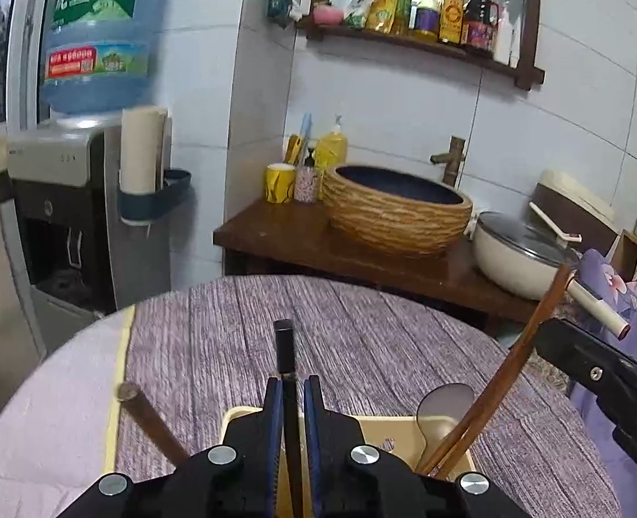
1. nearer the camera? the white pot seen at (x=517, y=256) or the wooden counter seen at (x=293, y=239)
the white pot
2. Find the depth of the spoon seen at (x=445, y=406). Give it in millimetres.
approximately 179 mm
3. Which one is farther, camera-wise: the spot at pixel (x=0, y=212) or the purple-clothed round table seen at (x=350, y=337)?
the spot at pixel (x=0, y=212)
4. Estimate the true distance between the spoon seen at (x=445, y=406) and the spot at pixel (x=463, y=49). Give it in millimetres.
approximately 984 mm
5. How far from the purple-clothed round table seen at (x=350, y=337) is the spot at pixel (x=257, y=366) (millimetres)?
approximately 148 mm
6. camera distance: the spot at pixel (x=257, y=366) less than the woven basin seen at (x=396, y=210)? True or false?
true
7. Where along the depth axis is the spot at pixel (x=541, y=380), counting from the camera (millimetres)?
approximately 463 mm
